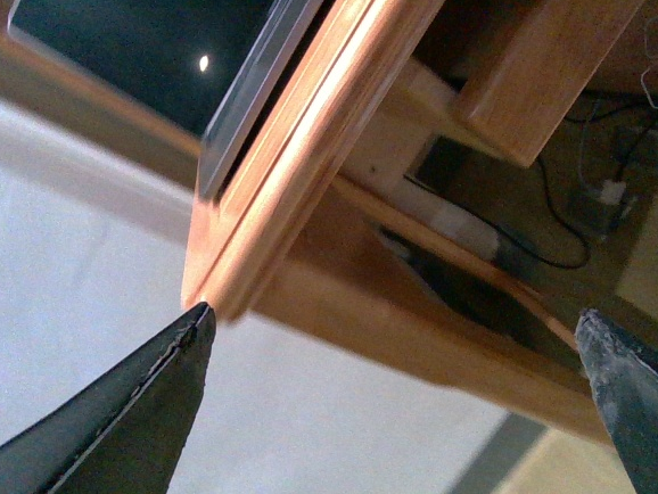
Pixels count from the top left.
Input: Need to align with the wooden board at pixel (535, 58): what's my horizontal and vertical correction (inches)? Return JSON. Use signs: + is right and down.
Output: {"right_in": 2.8, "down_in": -1.3}
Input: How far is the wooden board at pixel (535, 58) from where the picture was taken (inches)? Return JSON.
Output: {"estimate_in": 7.9}
